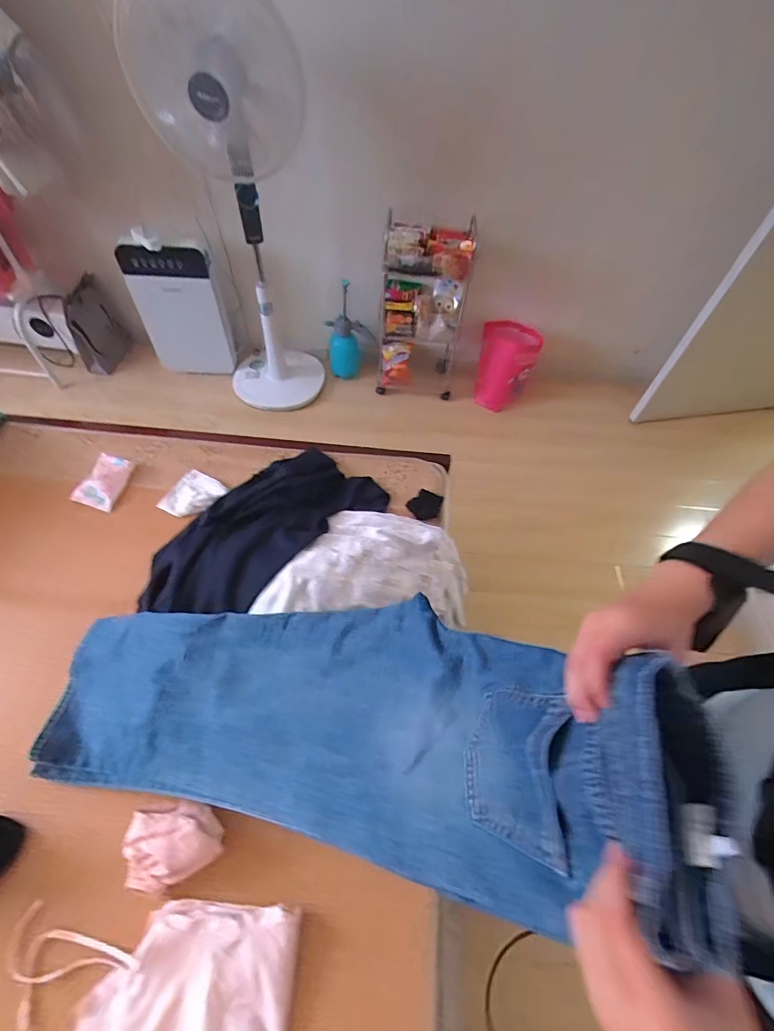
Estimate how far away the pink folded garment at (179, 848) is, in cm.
66.7
